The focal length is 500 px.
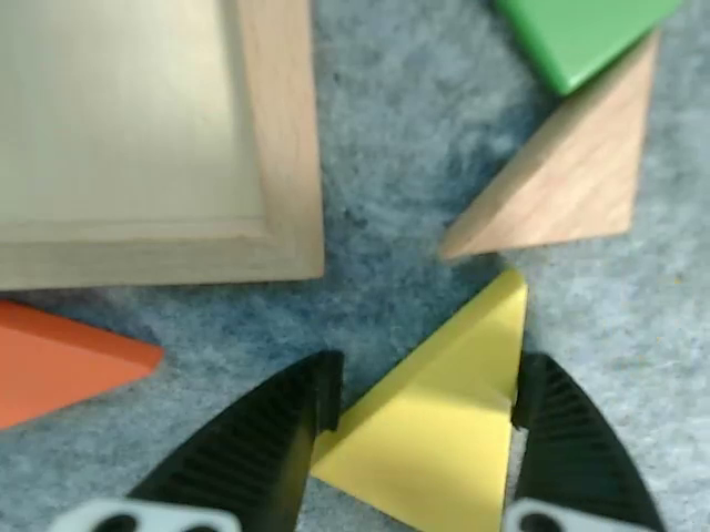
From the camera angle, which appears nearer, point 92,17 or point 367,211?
point 92,17

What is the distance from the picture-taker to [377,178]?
0.306ft

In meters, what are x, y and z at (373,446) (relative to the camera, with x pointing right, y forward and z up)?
(0.001, 0.116, -0.042)

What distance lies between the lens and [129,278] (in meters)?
0.092

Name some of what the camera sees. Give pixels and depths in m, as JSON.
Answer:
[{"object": "yellow triangle", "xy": [444, 454], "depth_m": 0.119}, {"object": "square wooden tray", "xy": [285, 134], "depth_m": 0.079}, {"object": "bare wooden triangle", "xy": [566, 177], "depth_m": 0.085}]

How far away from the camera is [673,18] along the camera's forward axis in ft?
0.268

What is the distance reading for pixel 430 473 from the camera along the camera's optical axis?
122mm

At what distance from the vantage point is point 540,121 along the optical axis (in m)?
0.089

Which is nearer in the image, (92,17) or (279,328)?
(92,17)

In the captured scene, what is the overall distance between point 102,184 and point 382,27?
0.054 meters

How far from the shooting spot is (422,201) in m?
0.096

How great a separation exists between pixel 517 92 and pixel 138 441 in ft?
0.384

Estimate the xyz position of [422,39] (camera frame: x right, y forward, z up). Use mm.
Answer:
(9, 81, 37)

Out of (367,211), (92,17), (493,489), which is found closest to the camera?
(92,17)

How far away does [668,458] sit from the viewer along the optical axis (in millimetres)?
139

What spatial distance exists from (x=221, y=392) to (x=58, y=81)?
0.072m

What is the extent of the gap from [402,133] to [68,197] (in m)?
0.060

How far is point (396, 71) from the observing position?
84 millimetres
